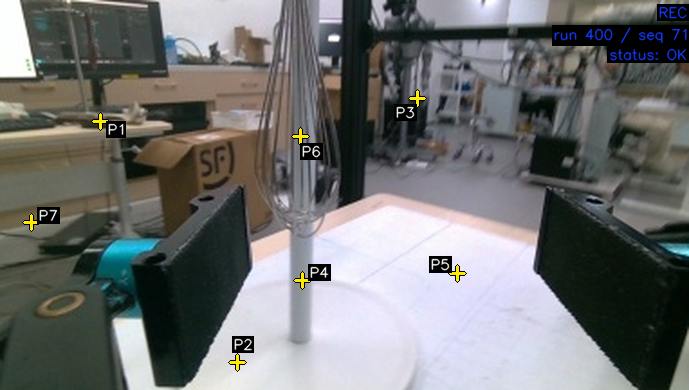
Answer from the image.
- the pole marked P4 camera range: 33.2cm
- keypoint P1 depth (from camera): 138.5cm
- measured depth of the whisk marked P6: 29.1cm
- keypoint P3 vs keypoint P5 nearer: keypoint P5
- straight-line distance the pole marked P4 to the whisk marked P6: 12.3cm
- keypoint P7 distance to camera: 213.9cm
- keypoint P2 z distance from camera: 32.7cm
